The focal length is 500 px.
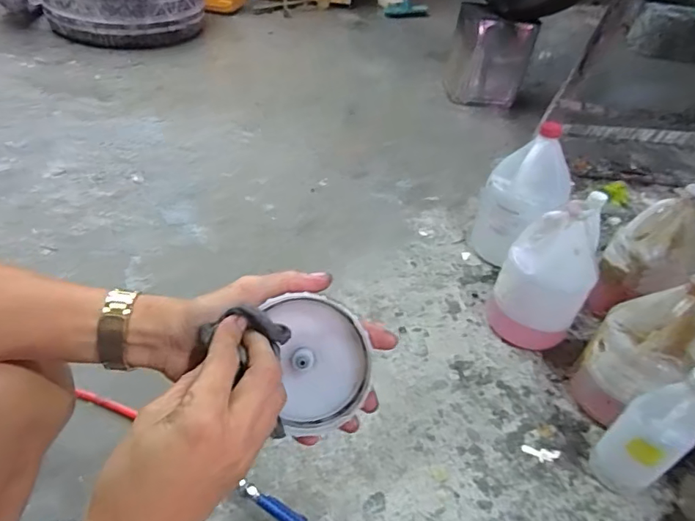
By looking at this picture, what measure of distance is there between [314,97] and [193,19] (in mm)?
711

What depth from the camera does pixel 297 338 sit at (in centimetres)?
35.9

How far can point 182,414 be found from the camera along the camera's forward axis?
0.261 meters

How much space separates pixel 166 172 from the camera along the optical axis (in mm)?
1276

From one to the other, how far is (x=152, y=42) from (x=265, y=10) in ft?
2.290

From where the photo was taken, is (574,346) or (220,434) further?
(574,346)

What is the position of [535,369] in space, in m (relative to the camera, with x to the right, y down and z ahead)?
(0.348, 0.204, 0.953)

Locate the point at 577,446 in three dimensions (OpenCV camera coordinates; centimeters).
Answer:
(37.5, 30.6, 84.3)

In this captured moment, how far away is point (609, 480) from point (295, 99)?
1341 millimetres

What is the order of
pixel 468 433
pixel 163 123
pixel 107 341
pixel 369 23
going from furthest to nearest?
pixel 369 23 > pixel 163 123 > pixel 468 433 > pixel 107 341

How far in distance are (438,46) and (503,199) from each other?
1330 millimetres

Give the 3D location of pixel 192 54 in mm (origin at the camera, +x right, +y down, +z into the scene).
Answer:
(-598, -793, 1886)

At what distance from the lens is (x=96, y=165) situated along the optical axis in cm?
126.7

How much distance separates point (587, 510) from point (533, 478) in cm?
8.0

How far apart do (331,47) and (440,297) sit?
1412 mm

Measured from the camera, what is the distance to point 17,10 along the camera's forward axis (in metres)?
1.887

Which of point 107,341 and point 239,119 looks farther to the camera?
point 239,119

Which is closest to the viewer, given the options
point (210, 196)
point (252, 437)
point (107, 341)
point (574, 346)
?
point (252, 437)

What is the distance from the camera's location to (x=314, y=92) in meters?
1.707

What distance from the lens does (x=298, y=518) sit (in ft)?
2.064

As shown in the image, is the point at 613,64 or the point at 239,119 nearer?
the point at 239,119

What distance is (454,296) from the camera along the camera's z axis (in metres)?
1.077

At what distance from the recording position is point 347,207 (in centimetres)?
126.9
